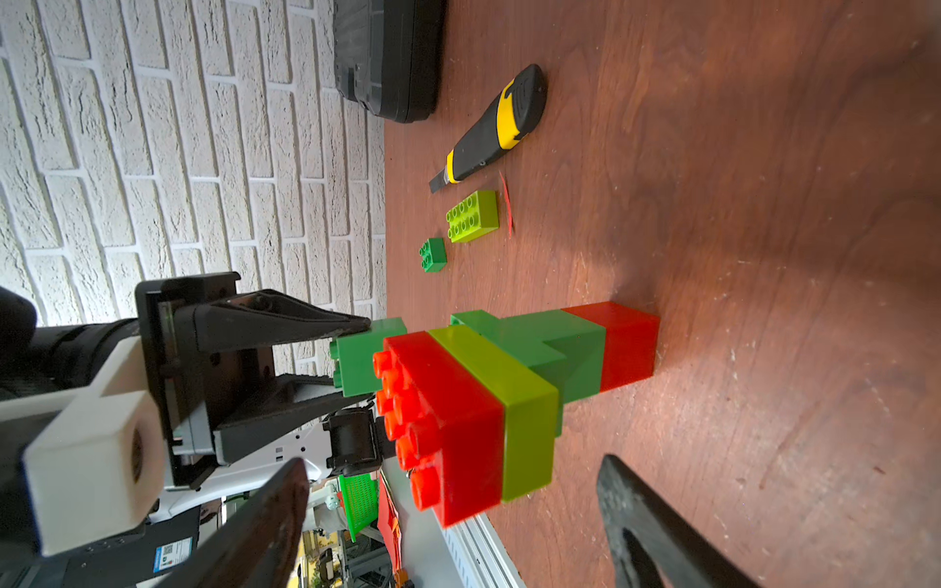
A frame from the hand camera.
**Question:** What vertical correction in the tool frame aligns the tool tip with the red studded plastic brick near <439, 409>?
**Answer:** The red studded plastic brick near <439, 409> is 20 mm up.

**Question:** Relative to the gripper's current aim, how far over and up or down is the black-and-yellow utility knife?
**Answer:** The move is 38 mm right and 84 mm up.

**Question:** Based on the hand-eye camera, up or down to aim at the oblong lime green brick near <527, 395>?
**Answer:** Looks like up.

**Question:** Along the gripper's pointing direction, how far is the fingertip plane from the black-and-yellow utility knife?
**Answer:** Something like 194 mm.

**Question:** How much reach is still needed along the approach axis to get level with the oblong lime green brick near <527, 395>?
**Answer:** Roughly 10 mm ahead of the tips.

